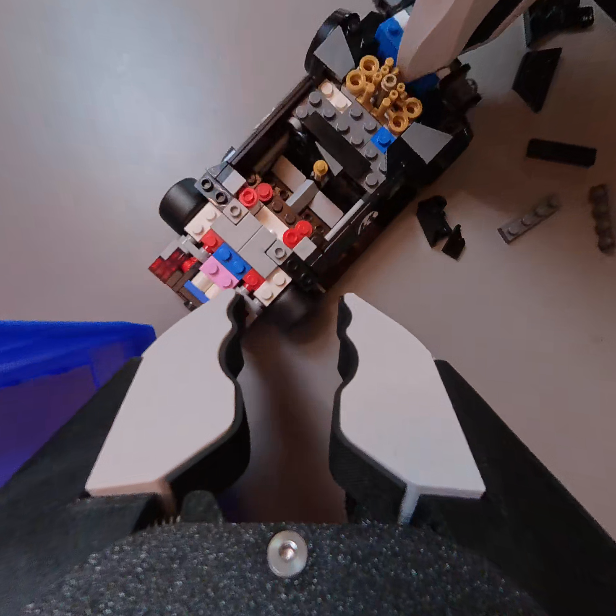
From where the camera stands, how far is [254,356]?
0.166 meters

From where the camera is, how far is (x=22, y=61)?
16.1 cm

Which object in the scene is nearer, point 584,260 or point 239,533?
point 239,533

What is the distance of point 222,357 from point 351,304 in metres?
0.049

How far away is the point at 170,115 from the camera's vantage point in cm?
16.6

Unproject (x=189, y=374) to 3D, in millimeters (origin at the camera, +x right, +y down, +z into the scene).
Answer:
(-30, 17, 84)

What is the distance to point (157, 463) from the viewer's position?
62 mm

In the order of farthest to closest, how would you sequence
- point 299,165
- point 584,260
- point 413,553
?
point 584,260 → point 299,165 → point 413,553

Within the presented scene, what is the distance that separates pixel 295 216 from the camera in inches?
5.86

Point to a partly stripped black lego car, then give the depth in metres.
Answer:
(327,179), 0.151 metres

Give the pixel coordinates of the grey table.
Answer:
(22, 92)

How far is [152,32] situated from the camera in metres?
0.166

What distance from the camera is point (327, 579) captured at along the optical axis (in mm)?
45

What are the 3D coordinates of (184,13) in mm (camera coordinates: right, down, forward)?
(-61, -142, 167)

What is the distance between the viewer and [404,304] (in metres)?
0.171

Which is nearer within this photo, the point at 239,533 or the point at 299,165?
the point at 239,533

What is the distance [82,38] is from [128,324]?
15.1cm

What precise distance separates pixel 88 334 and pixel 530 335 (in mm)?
194

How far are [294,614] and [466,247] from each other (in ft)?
0.555
